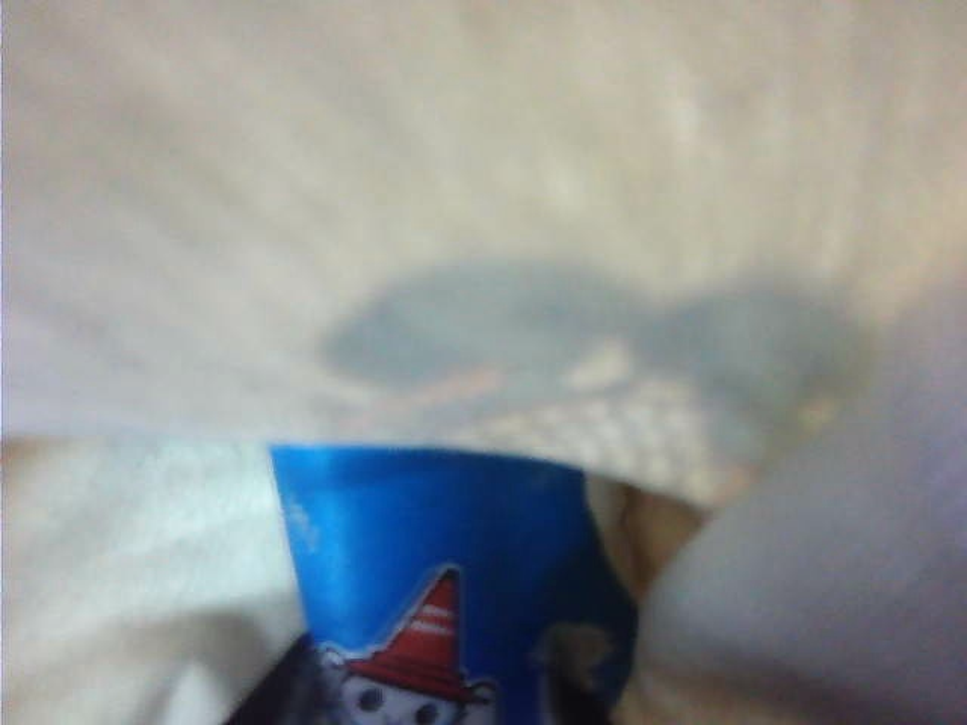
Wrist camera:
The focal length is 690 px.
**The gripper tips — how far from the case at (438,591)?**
approx. 0.7 cm

